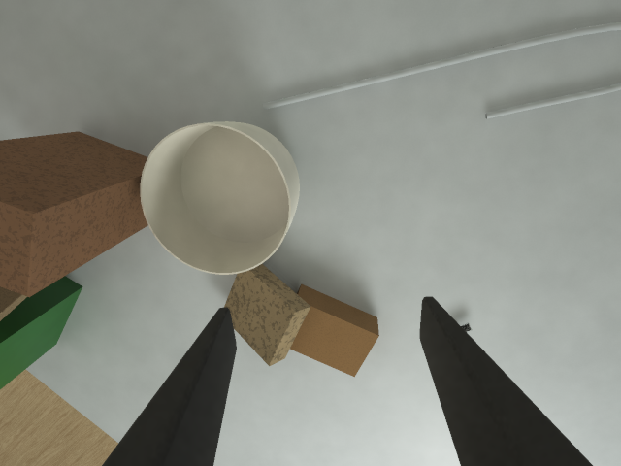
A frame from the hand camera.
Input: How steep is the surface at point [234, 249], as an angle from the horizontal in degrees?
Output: 86
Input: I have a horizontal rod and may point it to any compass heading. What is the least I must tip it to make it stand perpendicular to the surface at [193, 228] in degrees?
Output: 4
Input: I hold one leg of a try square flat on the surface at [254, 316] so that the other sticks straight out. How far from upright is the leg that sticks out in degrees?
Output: 33
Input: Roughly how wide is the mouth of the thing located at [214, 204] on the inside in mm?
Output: 111
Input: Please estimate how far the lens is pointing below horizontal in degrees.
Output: 69
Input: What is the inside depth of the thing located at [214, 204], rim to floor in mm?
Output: 60
